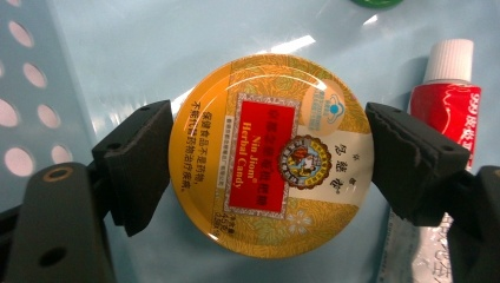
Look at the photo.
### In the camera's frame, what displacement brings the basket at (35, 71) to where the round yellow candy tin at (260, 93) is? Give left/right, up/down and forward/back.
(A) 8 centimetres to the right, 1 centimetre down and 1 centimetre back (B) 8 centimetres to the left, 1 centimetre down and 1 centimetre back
A

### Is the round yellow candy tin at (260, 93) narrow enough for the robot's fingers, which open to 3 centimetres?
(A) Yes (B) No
B

